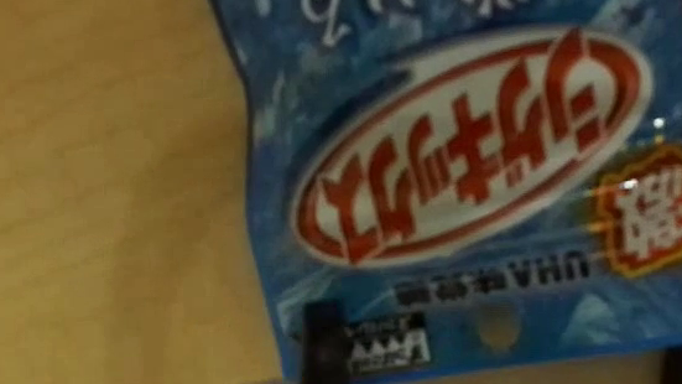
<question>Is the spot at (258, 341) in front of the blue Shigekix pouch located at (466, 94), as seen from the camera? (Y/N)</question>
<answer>N</answer>
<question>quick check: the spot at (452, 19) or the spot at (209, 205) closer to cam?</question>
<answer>spot at (452, 19)</answer>
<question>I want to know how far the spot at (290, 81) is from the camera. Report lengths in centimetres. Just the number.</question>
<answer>16.0</answer>
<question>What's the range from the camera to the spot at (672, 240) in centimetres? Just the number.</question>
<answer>14.8</answer>
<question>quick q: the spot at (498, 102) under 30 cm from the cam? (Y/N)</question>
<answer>Y</answer>
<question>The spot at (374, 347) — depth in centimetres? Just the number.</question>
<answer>16.6</answer>
